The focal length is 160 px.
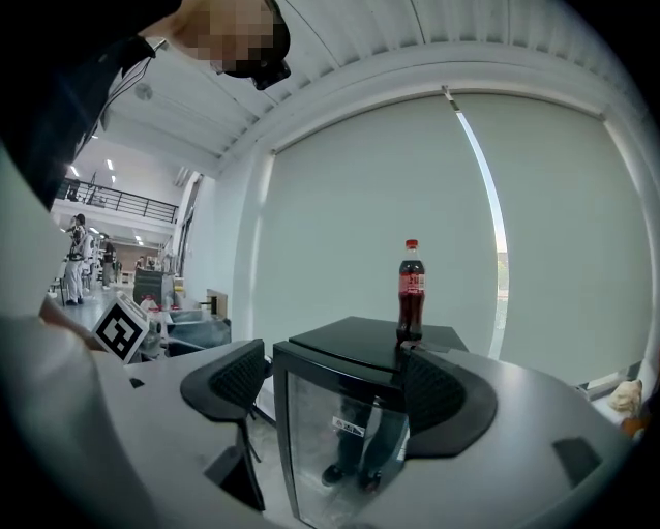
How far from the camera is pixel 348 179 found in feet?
3.075

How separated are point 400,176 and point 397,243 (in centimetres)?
39.2

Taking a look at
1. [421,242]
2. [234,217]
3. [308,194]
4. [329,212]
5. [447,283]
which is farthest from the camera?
[234,217]

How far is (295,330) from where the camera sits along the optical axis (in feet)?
3.376

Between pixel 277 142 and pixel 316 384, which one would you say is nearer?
pixel 316 384

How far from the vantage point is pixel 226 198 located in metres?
1.529

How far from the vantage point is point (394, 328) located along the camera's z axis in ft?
1.438

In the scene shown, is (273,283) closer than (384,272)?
No

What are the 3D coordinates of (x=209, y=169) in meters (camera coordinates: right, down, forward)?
(-1.769, -1.405, 1.759)

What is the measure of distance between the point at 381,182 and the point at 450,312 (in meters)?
0.766

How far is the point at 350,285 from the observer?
85.4cm

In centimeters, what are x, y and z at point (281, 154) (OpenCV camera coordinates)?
(-49.5, -113.0, 138.5)

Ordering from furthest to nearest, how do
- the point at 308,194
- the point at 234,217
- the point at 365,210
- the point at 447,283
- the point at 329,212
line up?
1. the point at 234,217
2. the point at 308,194
3. the point at 329,212
4. the point at 365,210
5. the point at 447,283

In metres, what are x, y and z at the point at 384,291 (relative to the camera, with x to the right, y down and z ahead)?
(0.273, 0.135, 0.755)

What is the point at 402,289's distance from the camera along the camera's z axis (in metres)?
0.324

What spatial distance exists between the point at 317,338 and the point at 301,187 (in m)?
1.136

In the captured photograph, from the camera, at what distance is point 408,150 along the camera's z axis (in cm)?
74.8

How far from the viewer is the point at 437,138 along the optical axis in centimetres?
65.8

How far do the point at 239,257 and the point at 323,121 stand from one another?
1.380m

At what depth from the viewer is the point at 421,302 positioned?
0.992 ft

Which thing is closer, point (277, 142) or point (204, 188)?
point (277, 142)

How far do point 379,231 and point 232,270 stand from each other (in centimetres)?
118.0

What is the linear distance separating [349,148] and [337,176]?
24.2 cm
